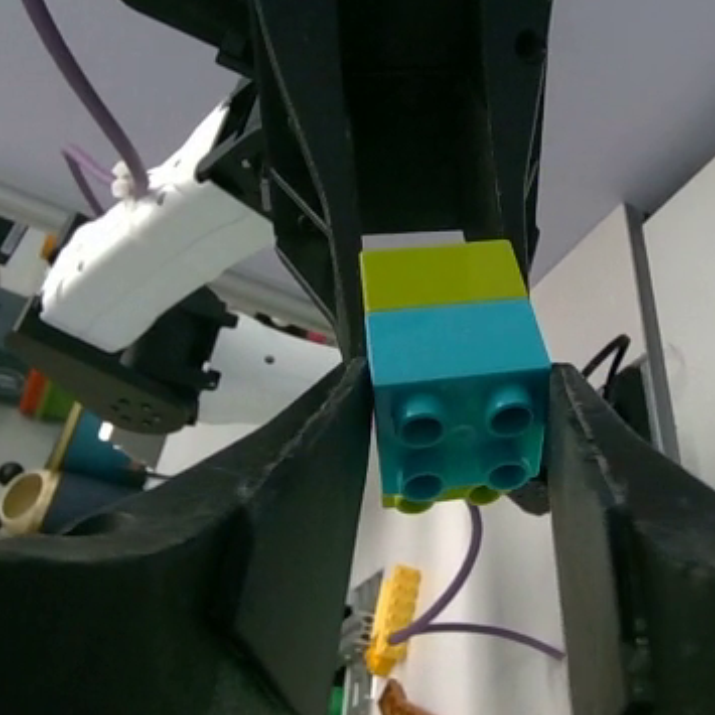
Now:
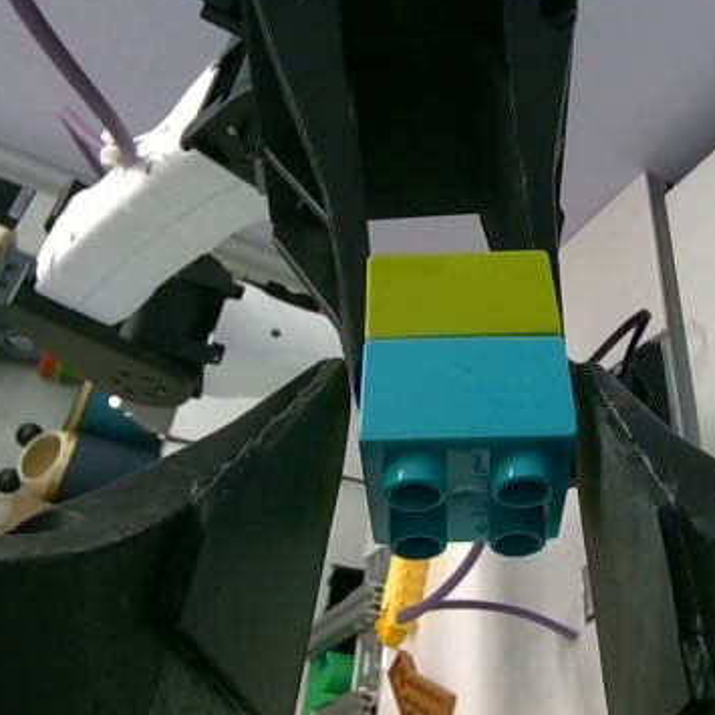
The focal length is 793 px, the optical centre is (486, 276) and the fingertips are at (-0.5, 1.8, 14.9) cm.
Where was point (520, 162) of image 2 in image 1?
[495, 179]
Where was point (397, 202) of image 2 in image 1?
[389, 218]
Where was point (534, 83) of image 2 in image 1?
[509, 110]
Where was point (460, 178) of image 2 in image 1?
[443, 199]
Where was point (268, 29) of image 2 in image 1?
[277, 62]
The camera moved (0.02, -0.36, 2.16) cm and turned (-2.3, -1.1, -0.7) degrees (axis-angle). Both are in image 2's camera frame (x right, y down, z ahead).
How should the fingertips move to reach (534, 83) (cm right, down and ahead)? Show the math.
Match in image 1: (509, 110)
Lens distortion: small
Corrected for the turn = (509, 110) rotated by (2.3, 1.1, 0.7) degrees = (527, 77)
Shift in x = 527 − 534 = -7 px, too small to triangulate
Depth ≈ 16.7 cm
Right of the camera = (x − centre x) × depth ÷ focal length = (534 − 486) × 16.7 ÷ 793 = 1.0 cm
Down from the camera = (y − centre y) × depth ÷ focal length = (83 − 276) × 16.7 ÷ 793 = -4.1 cm
Offset = (right, down, depth) − fingertips = (1.0, -4.1, 16.7) − (-0.5, 1.8, 14.9) = (1.5, -5.9, 1.8) cm
Would the fingertips close on that exact spot? no
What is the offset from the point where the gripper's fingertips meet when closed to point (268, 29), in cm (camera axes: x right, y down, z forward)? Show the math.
Match in image 1: (277, 62)
Lens distortion: small
Corrected for the turn = (277, 62) rotated by (2.3, 1.1, 0.7) degrees = (294, 26)
Shift in x = 294 − 268 = 26 px
Pixels from centre = 294 − 486 = -192 px
Depth = (focal length × move right − pixels from centre × move ahead) ÷ shift = (793 × 0.02 − (-192) × 2.16) ÷ 26 = (15.86 − (-414.72)) ÷ 26 = 430.58 ÷ 26 = 16.6 cm
Right of the camera = (x − centre x) × depth ÷ focal length = (268 − 486) × 16.6 ÷ 793 = -4.6 cm
Down from the camera = (y − centre y) × depth ÷ focal length = (29 − 276) × 16.6 ÷ 793 = -5.2 cm
Offset = (right, down, depth) − fingertips = (-4.6, -5.2, 16.6) − (-0.5, 1.8, 14.9) = (-4.1, -7.0, 1.7) cm
Would the fingertips close on that exact spot? no
